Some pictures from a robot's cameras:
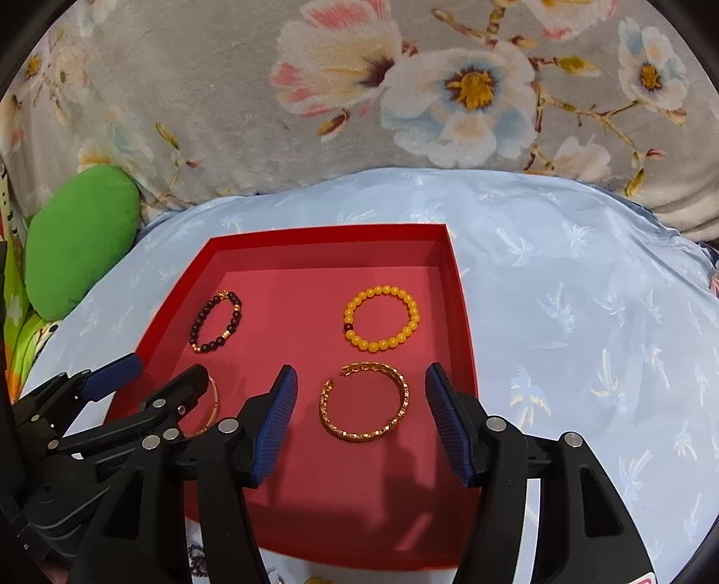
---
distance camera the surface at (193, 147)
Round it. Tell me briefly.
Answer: 14 inches.
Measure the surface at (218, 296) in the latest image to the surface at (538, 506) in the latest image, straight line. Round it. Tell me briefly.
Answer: Straight line: 13 inches.
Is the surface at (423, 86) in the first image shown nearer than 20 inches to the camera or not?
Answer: yes
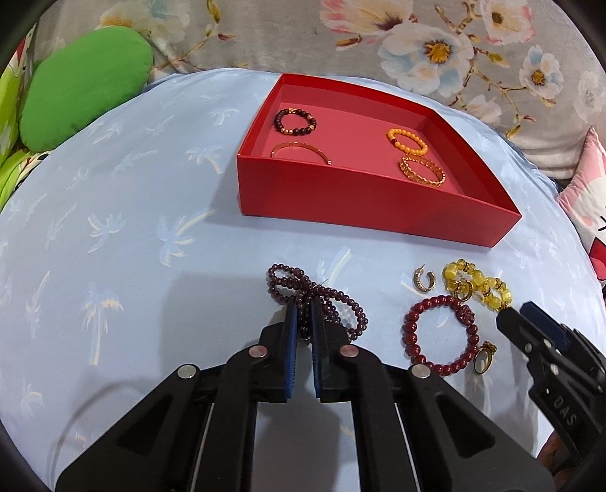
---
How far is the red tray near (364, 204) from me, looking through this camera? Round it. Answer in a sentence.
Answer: The red tray near (364, 204) sits about 6 inches away.
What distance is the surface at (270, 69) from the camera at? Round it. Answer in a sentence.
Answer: Its depth is about 16 inches.
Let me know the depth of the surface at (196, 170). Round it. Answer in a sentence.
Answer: I'd estimate 7 inches.
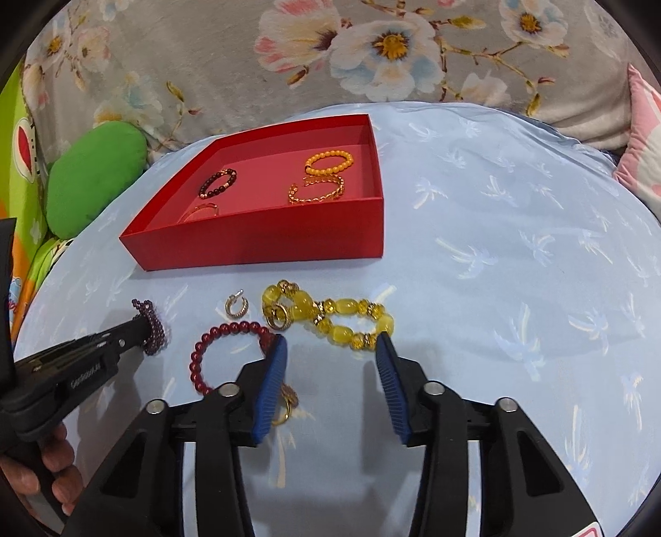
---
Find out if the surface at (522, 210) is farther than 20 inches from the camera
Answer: no
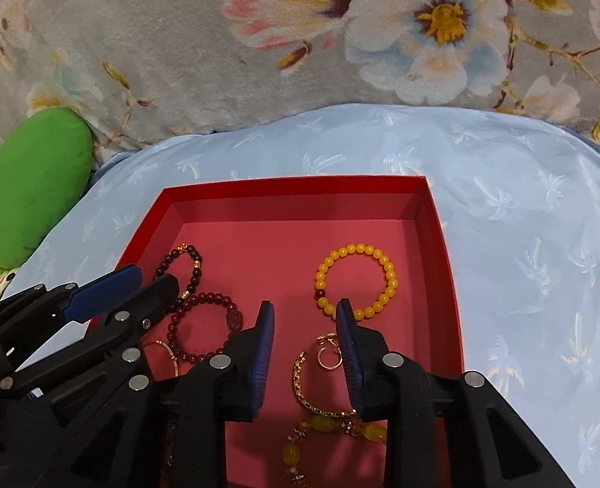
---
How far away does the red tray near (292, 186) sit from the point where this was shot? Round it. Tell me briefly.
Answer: 9 inches.
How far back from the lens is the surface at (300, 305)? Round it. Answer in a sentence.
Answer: The camera is 8 inches from the surface at (300, 305).
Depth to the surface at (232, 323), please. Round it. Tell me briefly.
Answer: 7 inches from the camera.
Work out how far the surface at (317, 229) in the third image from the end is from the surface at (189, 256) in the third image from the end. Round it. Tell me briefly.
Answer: About 3 inches, straight-line.
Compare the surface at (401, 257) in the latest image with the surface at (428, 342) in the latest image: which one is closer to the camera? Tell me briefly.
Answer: Going with the surface at (428, 342) in the latest image.
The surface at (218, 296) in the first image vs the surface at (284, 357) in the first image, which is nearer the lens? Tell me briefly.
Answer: the surface at (284, 357) in the first image
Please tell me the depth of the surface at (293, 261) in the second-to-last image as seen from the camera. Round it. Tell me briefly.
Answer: Depth: 7 inches.
